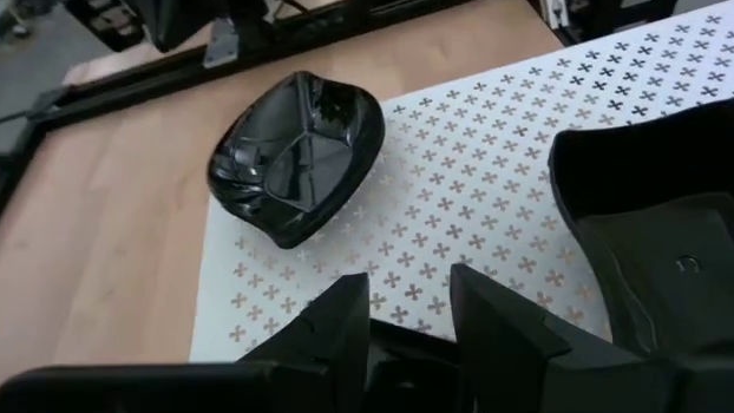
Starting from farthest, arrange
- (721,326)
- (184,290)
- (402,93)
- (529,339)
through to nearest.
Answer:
(402,93)
(184,290)
(721,326)
(529,339)

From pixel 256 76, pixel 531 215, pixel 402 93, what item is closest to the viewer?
pixel 531 215

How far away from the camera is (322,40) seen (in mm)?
530

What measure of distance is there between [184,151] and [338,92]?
0.353 m

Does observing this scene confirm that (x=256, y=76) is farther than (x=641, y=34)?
Yes

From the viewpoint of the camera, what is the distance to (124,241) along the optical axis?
0.416m

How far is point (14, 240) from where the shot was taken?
1.512ft

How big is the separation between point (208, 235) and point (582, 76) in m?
0.220

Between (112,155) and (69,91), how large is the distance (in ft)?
0.671

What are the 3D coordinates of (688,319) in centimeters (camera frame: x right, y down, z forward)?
(10.8, 3.8, 12.6)

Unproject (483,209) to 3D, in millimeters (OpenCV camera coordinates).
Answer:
(53, 1, 175)

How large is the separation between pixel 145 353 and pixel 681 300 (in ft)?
1.232

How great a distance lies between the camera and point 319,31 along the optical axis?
525 millimetres

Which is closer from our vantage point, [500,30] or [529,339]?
[529,339]

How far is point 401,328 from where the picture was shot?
153 mm

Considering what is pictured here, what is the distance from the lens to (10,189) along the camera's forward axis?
1.689 ft

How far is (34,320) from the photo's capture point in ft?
1.254

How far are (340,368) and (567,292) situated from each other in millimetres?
115

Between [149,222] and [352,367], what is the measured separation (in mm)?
422

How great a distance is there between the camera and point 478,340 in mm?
83

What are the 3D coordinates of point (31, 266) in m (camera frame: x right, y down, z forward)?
(-0.379, 0.067, 0.428)

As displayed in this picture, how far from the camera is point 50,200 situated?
1.610 ft
